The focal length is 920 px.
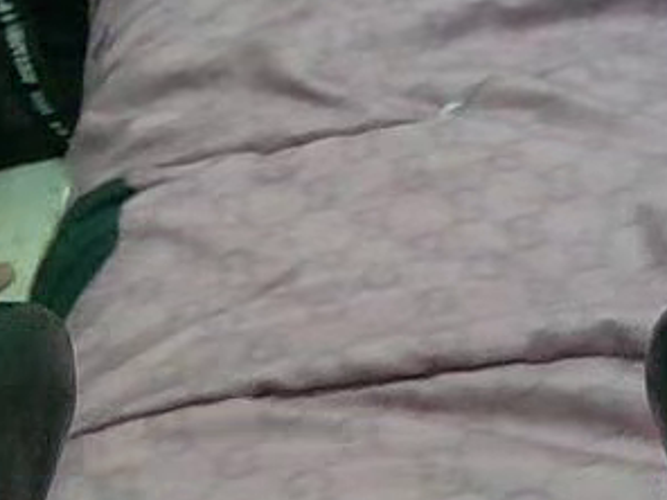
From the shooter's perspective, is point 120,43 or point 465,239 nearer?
point 465,239

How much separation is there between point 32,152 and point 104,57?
0.640m

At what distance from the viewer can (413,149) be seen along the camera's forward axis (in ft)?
1.128

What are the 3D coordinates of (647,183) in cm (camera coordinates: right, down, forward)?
(10.6, -2.2, 31.6)

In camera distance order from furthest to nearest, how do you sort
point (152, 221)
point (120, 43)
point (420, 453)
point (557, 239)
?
point (120, 43) → point (152, 221) → point (557, 239) → point (420, 453)

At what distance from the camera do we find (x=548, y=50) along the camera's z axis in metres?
0.392

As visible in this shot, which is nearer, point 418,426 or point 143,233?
point 418,426

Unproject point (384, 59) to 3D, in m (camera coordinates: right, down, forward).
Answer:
(0.021, -0.079, 0.389)

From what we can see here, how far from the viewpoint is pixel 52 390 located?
0.309 feet

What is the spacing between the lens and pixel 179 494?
0.235 metres

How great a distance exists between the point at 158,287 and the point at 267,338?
0.177ft

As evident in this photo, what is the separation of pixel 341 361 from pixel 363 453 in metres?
0.032

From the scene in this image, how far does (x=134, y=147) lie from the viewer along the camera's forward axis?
0.387 metres

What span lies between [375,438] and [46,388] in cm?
15.8

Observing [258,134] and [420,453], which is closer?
[420,453]

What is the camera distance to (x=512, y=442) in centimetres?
23.6

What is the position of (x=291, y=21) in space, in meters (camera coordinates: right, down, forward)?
(-0.020, -0.105, 0.430)

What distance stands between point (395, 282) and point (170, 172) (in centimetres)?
11.8

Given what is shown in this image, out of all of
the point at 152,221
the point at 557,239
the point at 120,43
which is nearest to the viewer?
the point at 557,239

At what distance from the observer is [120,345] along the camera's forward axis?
29.2 centimetres

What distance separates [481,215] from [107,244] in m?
0.137

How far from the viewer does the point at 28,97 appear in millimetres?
1032

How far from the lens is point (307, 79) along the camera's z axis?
0.380m
